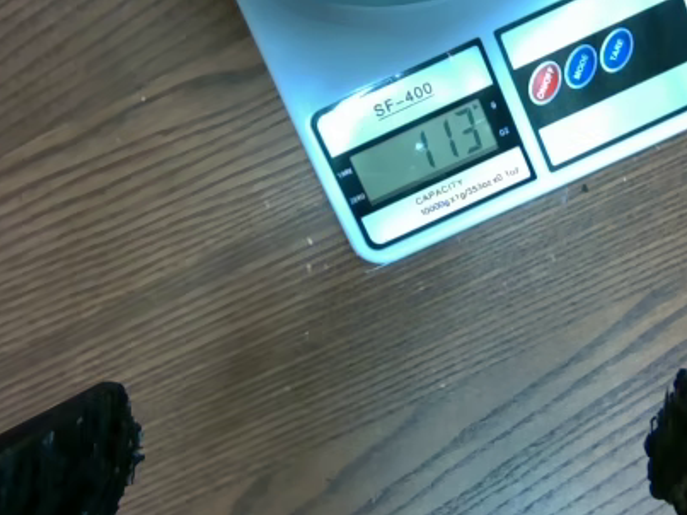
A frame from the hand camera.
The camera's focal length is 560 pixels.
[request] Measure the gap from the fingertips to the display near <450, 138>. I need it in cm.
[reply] 12.8 cm
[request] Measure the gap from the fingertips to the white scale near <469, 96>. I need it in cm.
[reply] 13.6 cm
